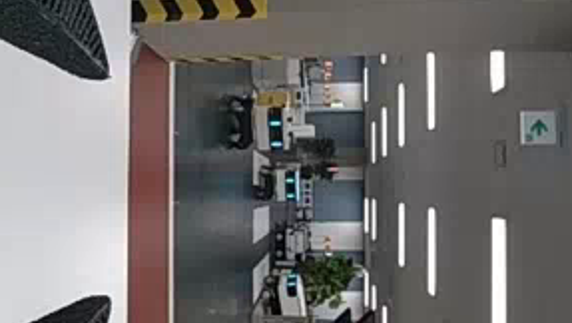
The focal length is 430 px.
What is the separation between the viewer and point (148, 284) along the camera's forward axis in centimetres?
271.3

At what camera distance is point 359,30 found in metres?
2.483

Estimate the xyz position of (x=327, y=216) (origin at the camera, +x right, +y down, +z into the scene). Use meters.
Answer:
(0.739, 0.978, 7.651)

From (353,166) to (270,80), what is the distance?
2081 millimetres

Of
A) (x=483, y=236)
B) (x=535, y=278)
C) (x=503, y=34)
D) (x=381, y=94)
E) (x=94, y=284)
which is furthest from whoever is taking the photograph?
(x=381, y=94)

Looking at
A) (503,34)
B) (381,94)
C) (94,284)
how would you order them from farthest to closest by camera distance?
(381,94) > (503,34) > (94,284)

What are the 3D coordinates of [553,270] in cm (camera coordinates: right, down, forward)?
(189.8, 77.3, 303.4)

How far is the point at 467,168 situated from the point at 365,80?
3.051 meters

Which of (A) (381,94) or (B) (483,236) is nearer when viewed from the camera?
(B) (483,236)

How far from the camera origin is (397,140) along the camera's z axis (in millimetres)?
7391

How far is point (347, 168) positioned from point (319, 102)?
4.138 ft

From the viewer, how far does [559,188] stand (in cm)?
298.8

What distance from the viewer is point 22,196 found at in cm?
38.6

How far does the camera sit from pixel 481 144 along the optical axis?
4.454 meters

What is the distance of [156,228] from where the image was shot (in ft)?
9.345

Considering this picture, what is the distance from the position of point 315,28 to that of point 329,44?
282 mm

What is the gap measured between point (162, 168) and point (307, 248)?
499.9cm

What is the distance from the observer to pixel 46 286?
41.5 cm

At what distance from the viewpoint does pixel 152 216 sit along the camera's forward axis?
2804mm

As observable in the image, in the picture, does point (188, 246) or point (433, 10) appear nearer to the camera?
point (433, 10)

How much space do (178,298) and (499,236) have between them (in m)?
2.858

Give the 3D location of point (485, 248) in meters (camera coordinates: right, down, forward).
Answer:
(1.986, 0.867, 4.277)

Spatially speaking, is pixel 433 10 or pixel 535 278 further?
pixel 535 278
